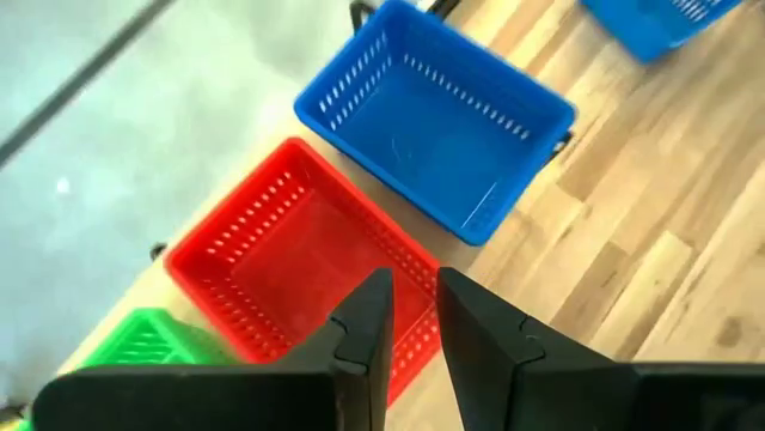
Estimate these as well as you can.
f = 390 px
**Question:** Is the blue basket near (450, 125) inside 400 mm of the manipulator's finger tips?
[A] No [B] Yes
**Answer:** [B] Yes

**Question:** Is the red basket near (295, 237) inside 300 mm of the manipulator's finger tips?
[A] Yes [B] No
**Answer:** [A] Yes

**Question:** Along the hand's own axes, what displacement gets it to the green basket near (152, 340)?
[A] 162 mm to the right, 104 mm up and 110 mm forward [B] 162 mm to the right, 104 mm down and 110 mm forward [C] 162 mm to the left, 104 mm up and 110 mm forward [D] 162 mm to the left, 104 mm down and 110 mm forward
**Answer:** [D] 162 mm to the left, 104 mm down and 110 mm forward

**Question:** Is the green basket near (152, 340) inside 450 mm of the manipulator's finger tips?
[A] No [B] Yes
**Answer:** [B] Yes

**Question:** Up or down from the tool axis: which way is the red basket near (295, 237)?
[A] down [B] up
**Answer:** [A] down

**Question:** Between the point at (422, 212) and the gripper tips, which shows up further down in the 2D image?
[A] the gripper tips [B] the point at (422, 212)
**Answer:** [A] the gripper tips

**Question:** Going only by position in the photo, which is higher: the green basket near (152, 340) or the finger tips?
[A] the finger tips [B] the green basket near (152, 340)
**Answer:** [A] the finger tips

